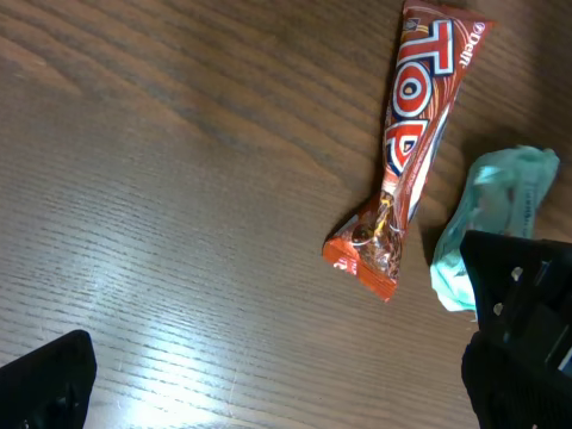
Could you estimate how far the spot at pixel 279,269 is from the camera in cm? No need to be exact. approximately 26 cm
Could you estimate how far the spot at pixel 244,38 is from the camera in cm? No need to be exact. approximately 22 cm
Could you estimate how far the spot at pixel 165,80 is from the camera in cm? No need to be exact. approximately 22 cm
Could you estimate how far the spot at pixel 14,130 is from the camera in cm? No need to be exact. approximately 21 cm
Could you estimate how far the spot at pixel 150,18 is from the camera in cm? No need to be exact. approximately 21 cm
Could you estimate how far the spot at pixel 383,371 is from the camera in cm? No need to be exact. approximately 29 cm
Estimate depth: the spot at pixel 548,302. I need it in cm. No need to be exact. approximately 16 cm
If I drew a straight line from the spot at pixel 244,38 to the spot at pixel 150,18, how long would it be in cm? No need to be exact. approximately 5 cm
